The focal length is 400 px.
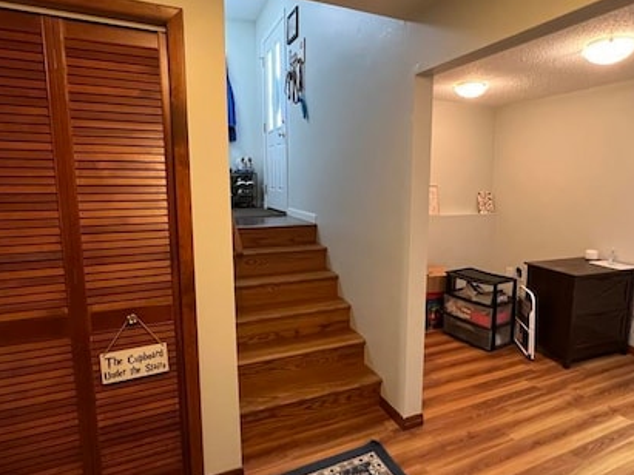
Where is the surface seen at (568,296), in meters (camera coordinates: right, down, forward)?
(1.96, 0.46, 2.93)

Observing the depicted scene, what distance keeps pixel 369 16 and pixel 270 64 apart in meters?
2.39

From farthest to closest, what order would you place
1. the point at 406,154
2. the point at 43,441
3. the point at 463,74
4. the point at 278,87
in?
the point at 278,87 > the point at 463,74 > the point at 406,154 > the point at 43,441

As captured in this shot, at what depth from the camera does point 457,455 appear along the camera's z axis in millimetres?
2068

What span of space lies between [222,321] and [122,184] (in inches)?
28.2

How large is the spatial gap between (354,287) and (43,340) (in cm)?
177

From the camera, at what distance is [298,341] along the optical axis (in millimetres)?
2711

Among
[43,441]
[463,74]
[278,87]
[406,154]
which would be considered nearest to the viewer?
[43,441]

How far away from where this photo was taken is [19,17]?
151 cm

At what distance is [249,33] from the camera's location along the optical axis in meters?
5.26

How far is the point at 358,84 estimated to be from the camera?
8.68 ft

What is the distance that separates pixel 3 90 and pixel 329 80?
2057 millimetres

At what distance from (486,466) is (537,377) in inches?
46.2

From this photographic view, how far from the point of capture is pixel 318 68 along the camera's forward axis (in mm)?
3214

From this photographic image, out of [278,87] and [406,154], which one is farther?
[278,87]

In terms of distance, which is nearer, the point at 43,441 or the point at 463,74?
the point at 43,441

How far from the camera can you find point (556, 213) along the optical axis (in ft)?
11.9

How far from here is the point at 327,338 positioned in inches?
108

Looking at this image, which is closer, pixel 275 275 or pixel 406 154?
pixel 406 154

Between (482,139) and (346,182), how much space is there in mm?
2156

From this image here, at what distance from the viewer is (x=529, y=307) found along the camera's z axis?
322cm

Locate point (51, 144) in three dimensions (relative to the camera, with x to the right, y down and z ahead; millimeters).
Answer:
(-963, -346, 1583)

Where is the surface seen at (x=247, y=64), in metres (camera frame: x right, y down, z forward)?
(-0.85, -2.24, 5.26)
